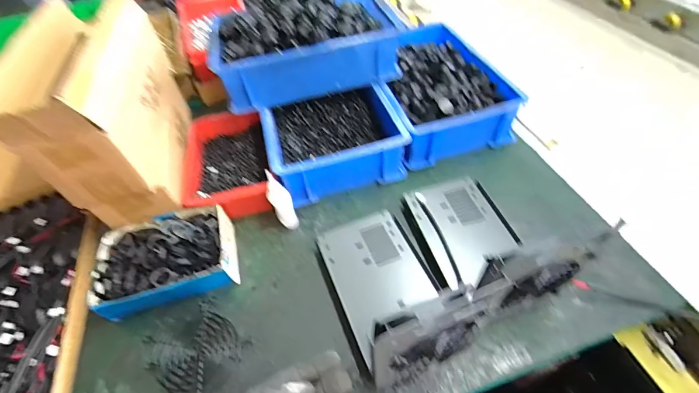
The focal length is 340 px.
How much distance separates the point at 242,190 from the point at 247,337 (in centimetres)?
19.5

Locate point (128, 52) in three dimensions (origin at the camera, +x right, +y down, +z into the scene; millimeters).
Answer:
(-288, -188, 444)

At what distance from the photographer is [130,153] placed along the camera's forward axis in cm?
39.7

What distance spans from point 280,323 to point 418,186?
0.28 meters

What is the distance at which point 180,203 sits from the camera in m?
0.47

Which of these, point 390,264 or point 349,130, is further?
point 349,130

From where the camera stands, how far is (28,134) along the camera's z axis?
0.34m

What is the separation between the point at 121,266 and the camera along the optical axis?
0.41 meters

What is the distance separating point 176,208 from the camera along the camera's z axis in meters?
0.47

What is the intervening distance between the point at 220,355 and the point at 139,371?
91mm

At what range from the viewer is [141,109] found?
1.490ft

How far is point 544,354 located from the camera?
1.214ft

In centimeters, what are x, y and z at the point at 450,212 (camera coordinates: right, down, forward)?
(14.2, 2.3, 48.1)

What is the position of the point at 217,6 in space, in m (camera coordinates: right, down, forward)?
(-0.298, -0.428, 0.765)

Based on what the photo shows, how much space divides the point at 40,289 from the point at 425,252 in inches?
21.27

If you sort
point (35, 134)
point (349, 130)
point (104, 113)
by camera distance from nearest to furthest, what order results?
point (35, 134), point (104, 113), point (349, 130)

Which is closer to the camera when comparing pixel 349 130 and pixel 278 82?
pixel 278 82

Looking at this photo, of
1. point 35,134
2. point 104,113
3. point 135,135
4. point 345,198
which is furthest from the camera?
point 345,198

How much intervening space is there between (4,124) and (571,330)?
624mm

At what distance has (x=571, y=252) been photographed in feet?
0.98

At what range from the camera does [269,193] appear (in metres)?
0.46

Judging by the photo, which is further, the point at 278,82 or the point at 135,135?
the point at 278,82

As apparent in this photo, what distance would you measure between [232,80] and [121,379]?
0.40 m
